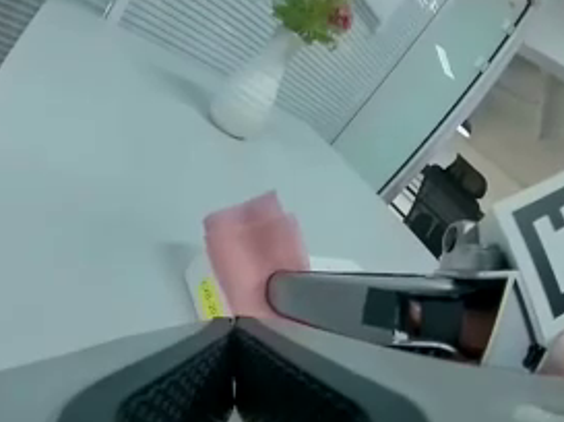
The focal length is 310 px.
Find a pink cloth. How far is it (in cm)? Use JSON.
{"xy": [255, 240], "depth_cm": 19.8}
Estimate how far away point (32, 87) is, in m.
0.29
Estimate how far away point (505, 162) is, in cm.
419.8
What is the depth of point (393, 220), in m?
0.81
